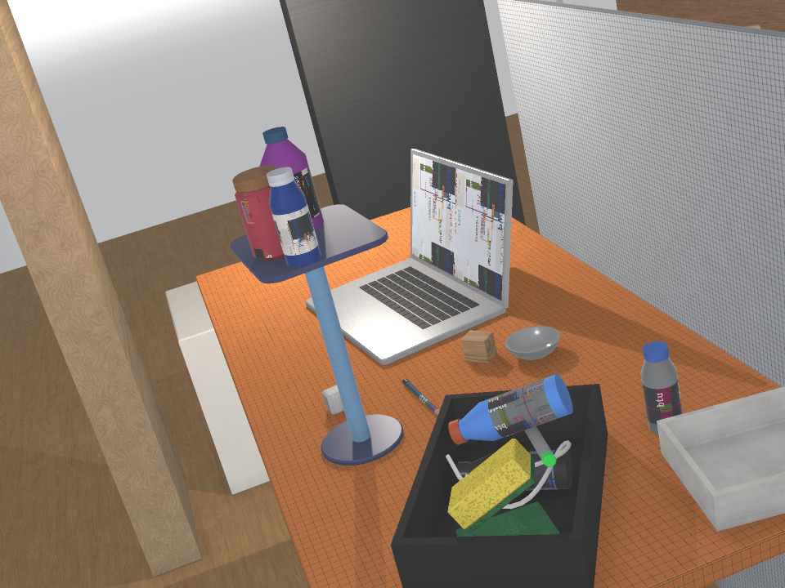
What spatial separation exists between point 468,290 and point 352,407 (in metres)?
0.465

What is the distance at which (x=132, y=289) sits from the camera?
4.616 metres

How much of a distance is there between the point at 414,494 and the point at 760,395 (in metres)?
0.434

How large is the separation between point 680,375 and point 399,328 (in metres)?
0.495

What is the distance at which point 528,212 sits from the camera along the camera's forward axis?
4.343m

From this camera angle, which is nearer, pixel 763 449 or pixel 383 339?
pixel 763 449

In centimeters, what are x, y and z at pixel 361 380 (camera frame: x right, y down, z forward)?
(-4.9, 13.6, 156.3)

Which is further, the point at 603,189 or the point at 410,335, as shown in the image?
the point at 603,189

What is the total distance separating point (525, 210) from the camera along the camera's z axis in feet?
14.371

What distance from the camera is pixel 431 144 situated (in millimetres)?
2471

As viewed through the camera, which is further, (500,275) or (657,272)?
(657,272)

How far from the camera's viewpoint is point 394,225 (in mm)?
2186

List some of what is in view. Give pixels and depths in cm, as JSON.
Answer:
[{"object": "bottle", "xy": [659, 385], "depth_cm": 121.7}, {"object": "pencil", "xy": [421, 396], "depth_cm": 145.7}]

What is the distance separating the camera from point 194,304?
112.14 inches

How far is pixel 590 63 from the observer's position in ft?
6.111

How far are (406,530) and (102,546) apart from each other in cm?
190.7

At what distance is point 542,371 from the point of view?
146.2cm

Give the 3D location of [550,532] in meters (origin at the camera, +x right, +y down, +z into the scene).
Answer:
(0.171, 0.259, 1.084)
